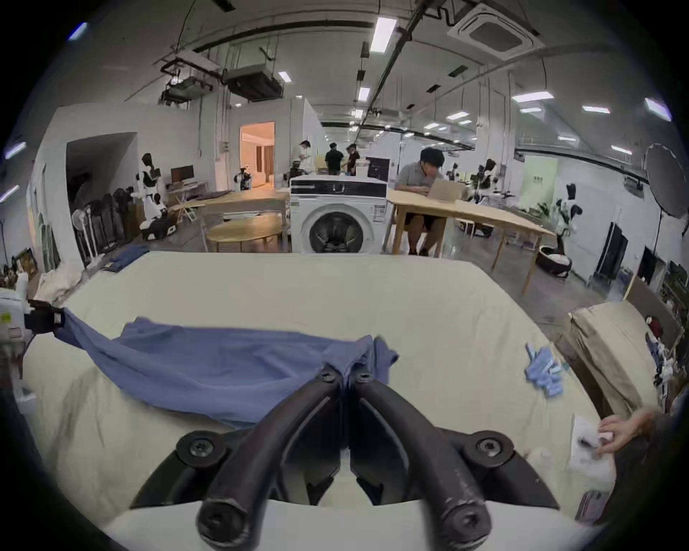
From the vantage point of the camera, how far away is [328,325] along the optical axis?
18.59 inches

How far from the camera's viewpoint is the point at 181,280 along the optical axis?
0.588 m

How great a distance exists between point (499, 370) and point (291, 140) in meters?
6.350

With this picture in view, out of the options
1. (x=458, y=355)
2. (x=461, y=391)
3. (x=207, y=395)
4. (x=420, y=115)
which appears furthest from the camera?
(x=420, y=115)

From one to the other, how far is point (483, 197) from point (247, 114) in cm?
642.4

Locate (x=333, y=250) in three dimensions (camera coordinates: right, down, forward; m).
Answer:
(-0.073, -0.165, 1.359)

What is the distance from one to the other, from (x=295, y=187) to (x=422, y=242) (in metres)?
1.444

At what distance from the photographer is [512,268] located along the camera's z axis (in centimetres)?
224.1

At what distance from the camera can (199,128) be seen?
12.225ft

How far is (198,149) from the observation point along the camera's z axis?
4023 millimetres

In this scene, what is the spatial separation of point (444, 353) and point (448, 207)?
115.0 cm

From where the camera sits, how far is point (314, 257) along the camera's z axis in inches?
32.00

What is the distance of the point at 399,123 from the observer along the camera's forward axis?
6140 millimetres

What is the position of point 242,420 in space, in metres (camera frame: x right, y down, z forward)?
(-0.130, 0.183, 0.194)

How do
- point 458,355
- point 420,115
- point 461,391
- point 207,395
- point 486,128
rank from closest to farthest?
1. point 207,395
2. point 461,391
3. point 458,355
4. point 486,128
5. point 420,115

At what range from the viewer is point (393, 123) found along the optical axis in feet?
20.204

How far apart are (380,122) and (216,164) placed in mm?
5845

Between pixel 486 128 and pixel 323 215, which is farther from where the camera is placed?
pixel 486 128

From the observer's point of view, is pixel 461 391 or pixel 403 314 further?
pixel 403 314

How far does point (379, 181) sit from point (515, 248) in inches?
146.05

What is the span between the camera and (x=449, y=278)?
70.9 cm

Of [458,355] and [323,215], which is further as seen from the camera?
[323,215]

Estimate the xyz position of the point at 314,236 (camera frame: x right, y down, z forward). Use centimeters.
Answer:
(-19.5, -25.3, 128.7)
